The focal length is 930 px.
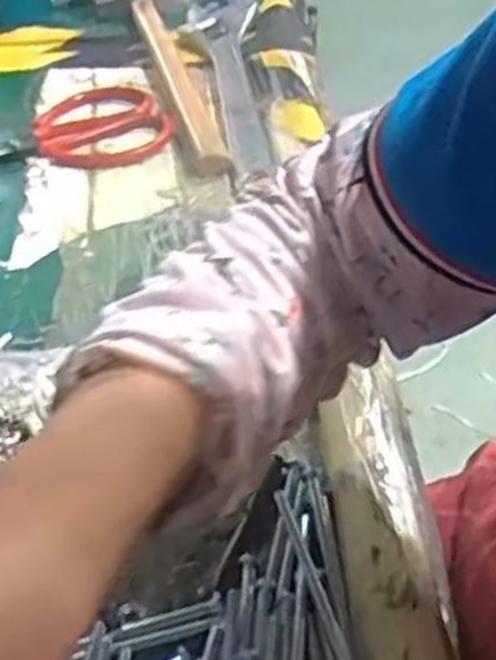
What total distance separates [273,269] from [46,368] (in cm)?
20.6

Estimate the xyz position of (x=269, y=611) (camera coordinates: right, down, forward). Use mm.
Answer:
(9, 124, 425)

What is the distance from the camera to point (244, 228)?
38.4 cm

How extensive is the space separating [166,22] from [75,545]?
0.632 metres

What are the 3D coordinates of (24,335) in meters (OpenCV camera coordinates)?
(-0.135, 0.003, 0.558)

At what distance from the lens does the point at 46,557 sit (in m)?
0.255

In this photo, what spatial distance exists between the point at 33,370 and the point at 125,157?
8.82 inches

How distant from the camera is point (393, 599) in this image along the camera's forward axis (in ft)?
1.369

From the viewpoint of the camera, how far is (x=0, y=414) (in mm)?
497

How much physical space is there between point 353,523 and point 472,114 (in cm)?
21.7

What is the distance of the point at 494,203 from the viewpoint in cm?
31.0

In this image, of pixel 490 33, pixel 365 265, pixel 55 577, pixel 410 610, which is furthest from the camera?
pixel 410 610

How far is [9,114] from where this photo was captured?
0.731 m

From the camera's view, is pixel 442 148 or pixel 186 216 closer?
pixel 442 148

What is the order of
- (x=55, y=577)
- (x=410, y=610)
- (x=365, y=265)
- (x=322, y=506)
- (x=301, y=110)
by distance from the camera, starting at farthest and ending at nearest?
(x=301, y=110), (x=322, y=506), (x=410, y=610), (x=365, y=265), (x=55, y=577)

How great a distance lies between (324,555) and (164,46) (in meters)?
0.496

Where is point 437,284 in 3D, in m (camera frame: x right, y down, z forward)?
(0.075, -0.018, 0.372)

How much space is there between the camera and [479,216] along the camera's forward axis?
316 millimetres

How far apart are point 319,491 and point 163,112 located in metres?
0.359

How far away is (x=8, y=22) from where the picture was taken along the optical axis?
0.827m

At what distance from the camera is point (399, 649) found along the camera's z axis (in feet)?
1.319

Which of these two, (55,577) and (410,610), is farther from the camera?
(410,610)

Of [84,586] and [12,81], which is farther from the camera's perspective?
[12,81]
